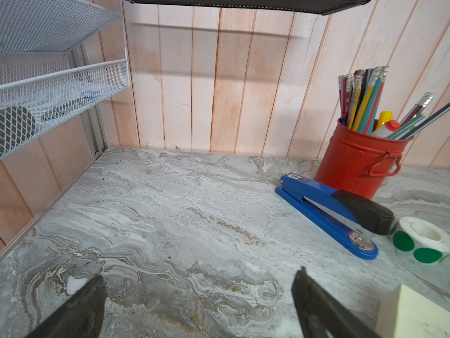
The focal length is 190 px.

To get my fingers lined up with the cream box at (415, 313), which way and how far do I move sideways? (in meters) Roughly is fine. right by 0.19
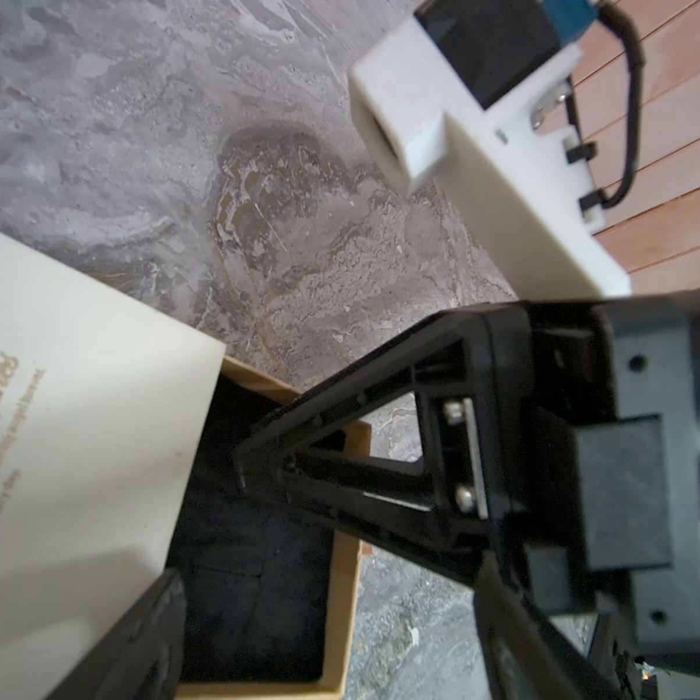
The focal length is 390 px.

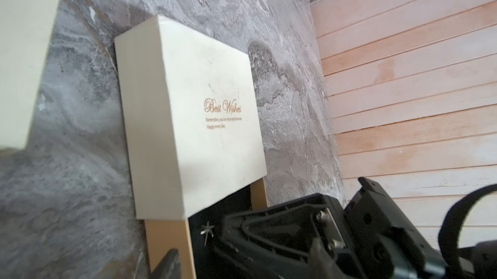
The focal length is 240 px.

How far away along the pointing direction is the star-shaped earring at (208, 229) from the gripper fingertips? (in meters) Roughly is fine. 0.03
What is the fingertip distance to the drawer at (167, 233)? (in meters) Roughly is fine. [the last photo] 0.04
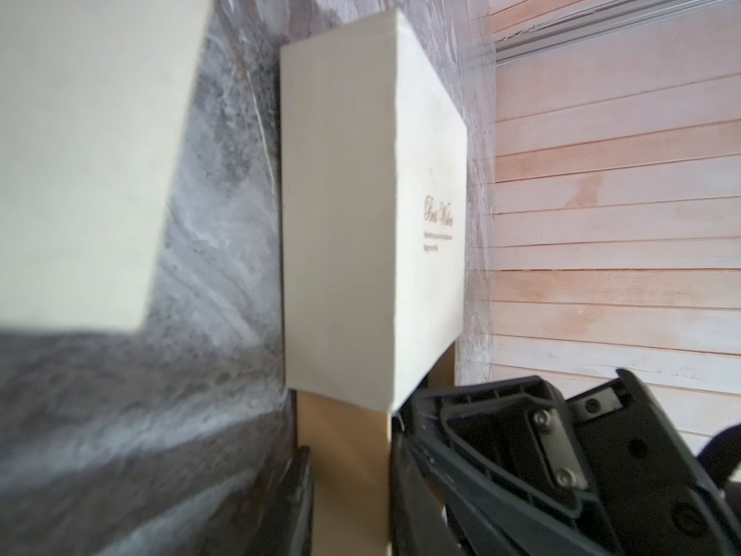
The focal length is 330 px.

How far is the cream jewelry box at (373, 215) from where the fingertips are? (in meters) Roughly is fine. 0.07
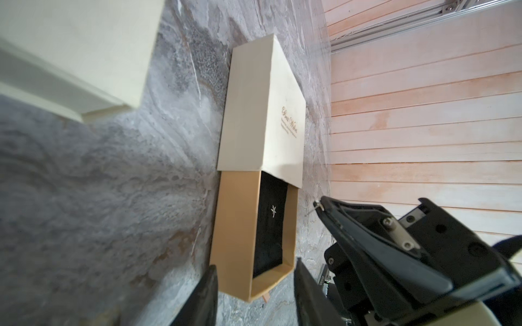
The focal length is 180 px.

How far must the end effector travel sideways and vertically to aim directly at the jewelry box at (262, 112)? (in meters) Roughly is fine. right by 0.00; up by 0.06
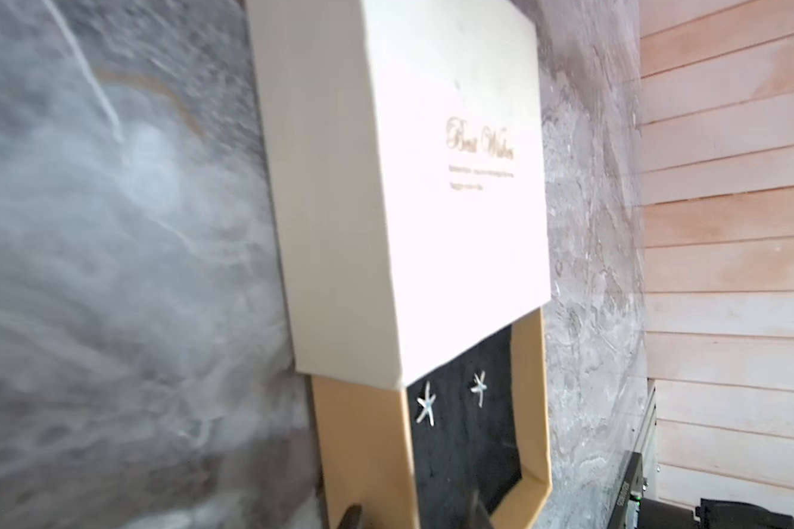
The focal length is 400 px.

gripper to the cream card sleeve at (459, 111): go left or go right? right
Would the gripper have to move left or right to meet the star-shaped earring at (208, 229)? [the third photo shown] left
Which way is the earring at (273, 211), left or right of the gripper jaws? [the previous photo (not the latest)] right
